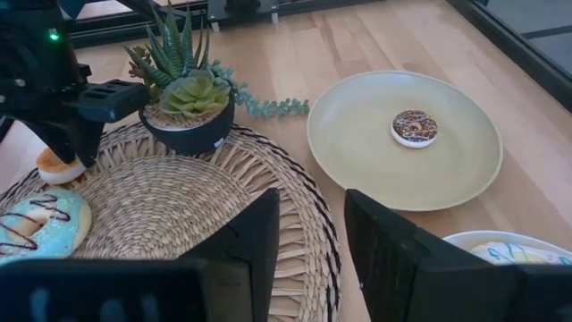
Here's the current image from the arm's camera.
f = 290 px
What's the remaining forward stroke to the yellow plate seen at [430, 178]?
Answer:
17.1 centimeters
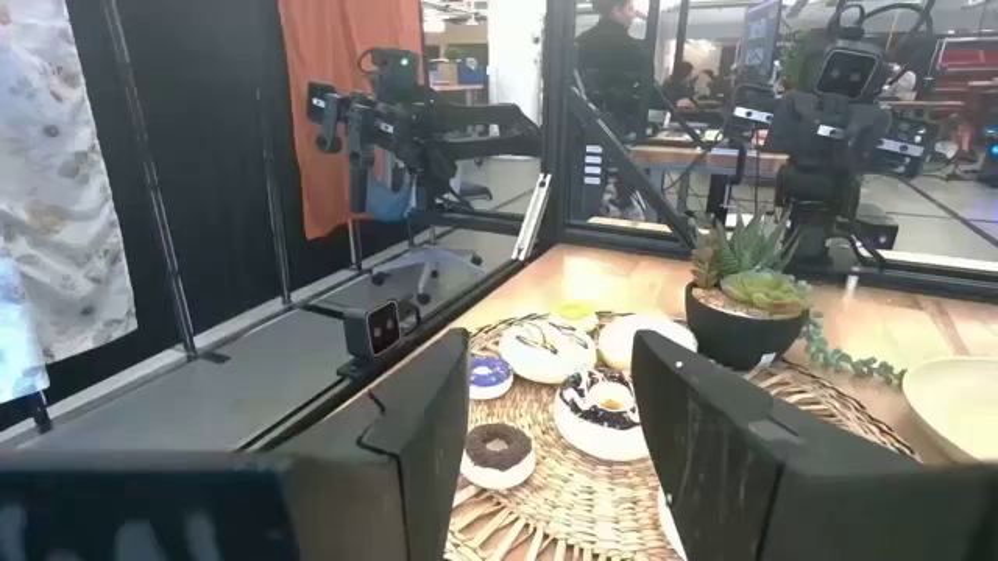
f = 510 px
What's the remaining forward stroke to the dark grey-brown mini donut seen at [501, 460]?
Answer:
15.9 centimeters
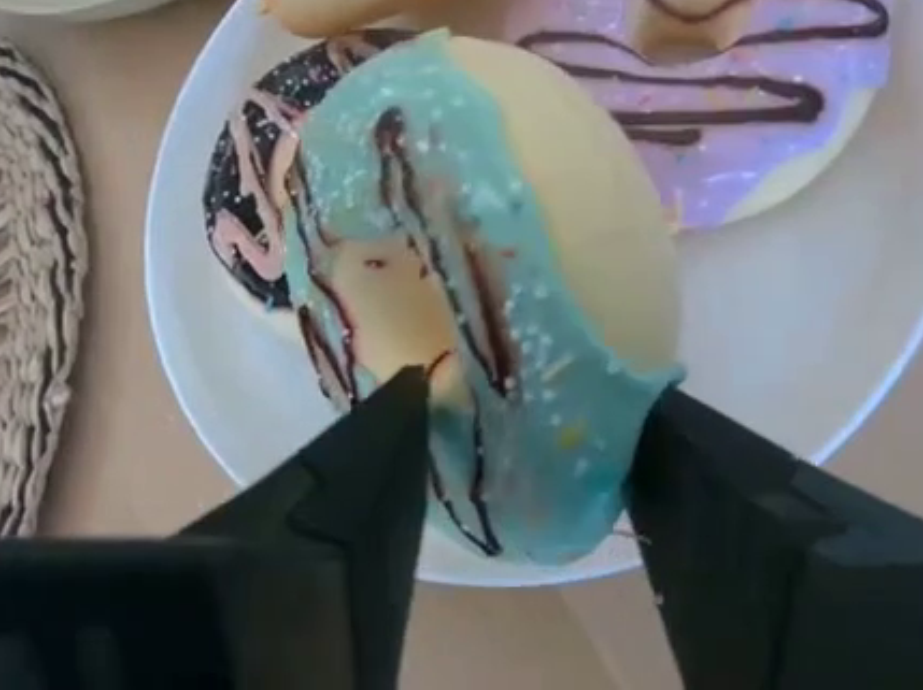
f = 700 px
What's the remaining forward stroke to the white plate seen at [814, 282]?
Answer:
3.8 centimeters
